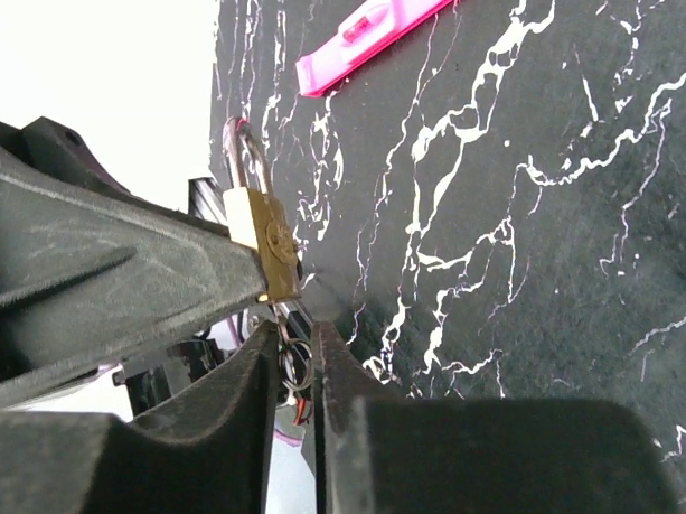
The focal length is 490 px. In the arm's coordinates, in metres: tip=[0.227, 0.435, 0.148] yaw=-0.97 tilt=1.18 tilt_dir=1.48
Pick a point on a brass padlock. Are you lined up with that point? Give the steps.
Brass padlock: at (257, 224)
Going straight down, the gripper lands at: (294, 331)
Gap right in the image ≈ 0.007 m (measured in the arm's xy plane; from this camera angle, the point appears left of the landing spot)
Gap up in the image ≈ 0.034 m
Image right, in the arm's axes = (cos(yaw), sin(yaw)) = (cos(-0.97), sin(-0.97)) = (0.565, -0.825)
Image up, in the arm's axes = (-sin(yaw), cos(yaw)) = (0.825, 0.565)
Move = gap right × image right + gap up × image up = 0.007 × (0.565, -0.825) + 0.034 × (0.825, 0.565) = (0.032, 0.013) m
Target = tip + move = (0.227, 0.435) + (0.032, 0.013) = (0.259, 0.448) m
Length of the move = √(0.032² + 0.013²) = 0.035 m
Lined up (within 0.02 m)? 0.035 ≥ 0.02, so no
